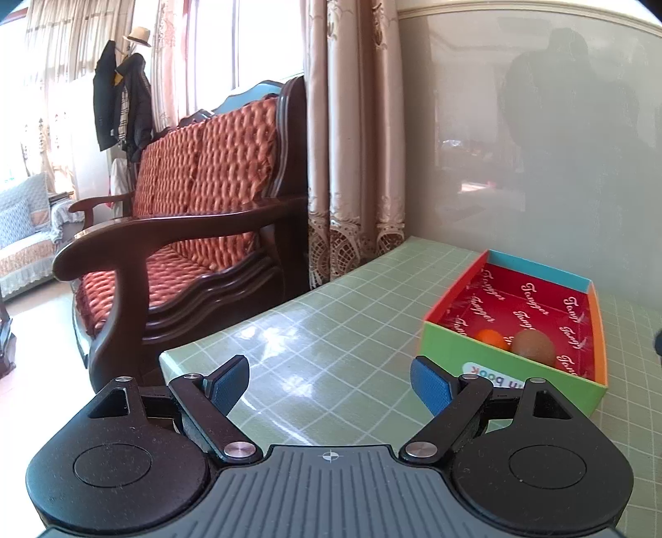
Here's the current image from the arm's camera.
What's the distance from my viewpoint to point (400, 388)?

25.1 centimetres.

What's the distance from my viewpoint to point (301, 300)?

38.5 centimetres.

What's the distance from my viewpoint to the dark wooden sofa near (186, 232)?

51.4 centimetres.

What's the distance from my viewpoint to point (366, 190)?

62.8 centimetres.

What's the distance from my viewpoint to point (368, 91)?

53.9 centimetres.

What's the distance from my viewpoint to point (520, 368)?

18.9 centimetres.

